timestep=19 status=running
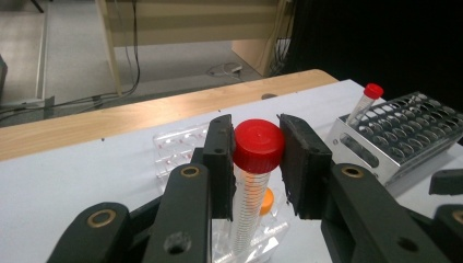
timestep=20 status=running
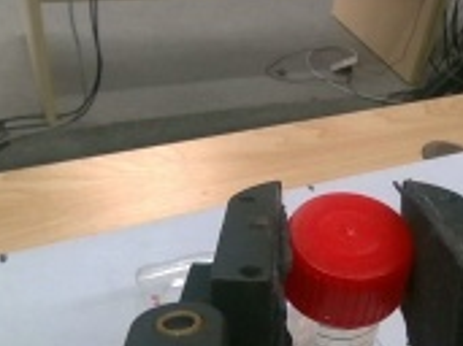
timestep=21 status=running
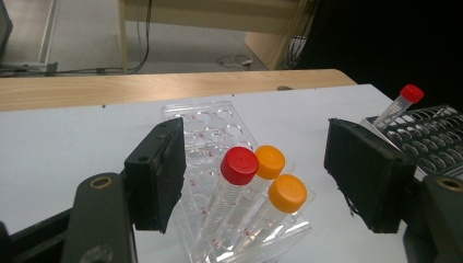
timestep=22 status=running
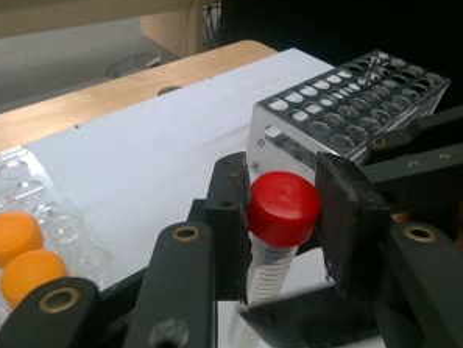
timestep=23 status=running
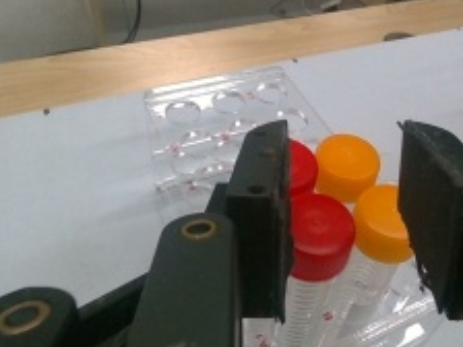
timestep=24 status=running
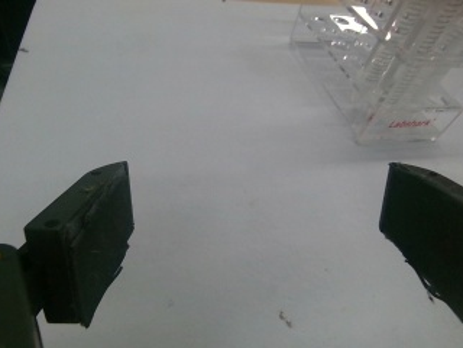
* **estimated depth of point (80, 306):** 6.5cm
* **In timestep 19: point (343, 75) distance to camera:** 128.6cm
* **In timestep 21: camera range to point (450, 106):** 41.8cm
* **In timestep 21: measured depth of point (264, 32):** 170.9cm
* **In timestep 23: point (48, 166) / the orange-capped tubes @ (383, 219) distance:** 23.7cm
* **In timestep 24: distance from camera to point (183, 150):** 21.0cm
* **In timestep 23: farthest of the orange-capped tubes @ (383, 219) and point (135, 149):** point (135, 149)
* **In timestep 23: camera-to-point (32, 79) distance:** 39.3cm
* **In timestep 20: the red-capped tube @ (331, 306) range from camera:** 9.3cm
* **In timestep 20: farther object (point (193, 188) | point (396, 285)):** point (193, 188)
